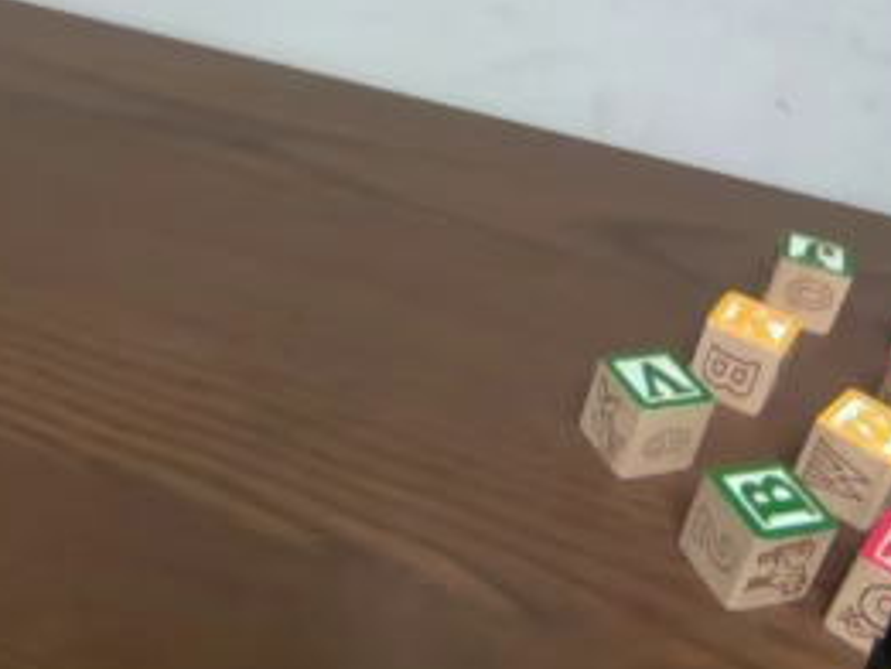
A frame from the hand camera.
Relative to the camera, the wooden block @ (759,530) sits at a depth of 13 inches.
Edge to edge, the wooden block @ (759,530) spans 2 inches.
